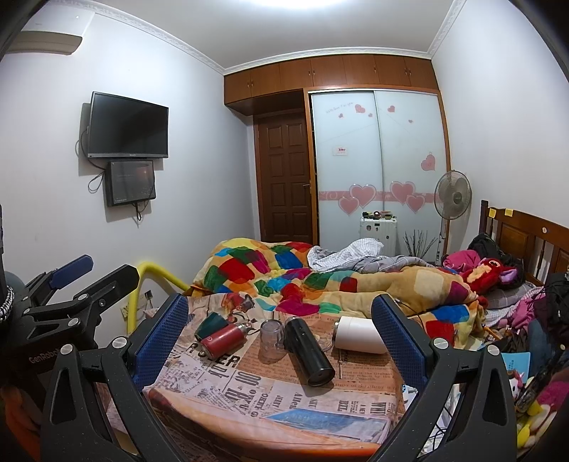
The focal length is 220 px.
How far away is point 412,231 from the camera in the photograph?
80.04 inches

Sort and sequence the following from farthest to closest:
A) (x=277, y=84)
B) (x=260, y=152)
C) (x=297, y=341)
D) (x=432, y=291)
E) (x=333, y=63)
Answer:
(x=260, y=152), (x=277, y=84), (x=333, y=63), (x=432, y=291), (x=297, y=341)

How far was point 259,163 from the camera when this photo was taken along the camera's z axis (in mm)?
3091

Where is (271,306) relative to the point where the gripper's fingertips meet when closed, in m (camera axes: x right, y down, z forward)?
(-0.027, 0.264, 0.770)

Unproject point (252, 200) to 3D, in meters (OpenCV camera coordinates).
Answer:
(-0.368, -0.518, 3.250)

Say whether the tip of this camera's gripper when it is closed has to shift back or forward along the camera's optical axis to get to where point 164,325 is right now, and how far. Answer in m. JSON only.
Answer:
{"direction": "back", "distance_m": 0.044}

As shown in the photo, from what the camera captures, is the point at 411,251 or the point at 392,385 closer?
the point at 392,385

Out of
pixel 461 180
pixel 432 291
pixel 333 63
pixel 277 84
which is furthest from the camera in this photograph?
pixel 277 84

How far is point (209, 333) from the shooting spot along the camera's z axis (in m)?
0.532

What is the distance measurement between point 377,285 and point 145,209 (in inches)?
61.89

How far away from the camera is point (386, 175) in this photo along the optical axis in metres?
2.031

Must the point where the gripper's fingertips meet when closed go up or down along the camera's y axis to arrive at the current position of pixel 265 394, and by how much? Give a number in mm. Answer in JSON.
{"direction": "down", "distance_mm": 302}

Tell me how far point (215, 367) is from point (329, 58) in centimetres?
280.7

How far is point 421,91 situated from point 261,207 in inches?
105.55

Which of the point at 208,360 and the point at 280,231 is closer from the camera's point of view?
the point at 208,360

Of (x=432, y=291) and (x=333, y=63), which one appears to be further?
(x=333, y=63)

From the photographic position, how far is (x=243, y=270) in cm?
105.1

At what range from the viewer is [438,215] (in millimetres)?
1891

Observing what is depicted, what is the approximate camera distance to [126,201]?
1.180 m

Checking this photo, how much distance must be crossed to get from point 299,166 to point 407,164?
146.2cm

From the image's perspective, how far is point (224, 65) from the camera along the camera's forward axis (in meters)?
2.100

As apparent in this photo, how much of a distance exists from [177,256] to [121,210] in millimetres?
683

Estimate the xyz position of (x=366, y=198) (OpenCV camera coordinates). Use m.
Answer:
(0.939, -0.392, 2.165)

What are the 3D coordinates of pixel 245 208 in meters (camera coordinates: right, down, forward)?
(-0.450, -0.376, 3.051)

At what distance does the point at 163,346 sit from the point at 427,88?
2816mm

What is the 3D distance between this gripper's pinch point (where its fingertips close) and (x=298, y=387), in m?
0.391

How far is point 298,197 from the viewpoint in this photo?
9.891 feet
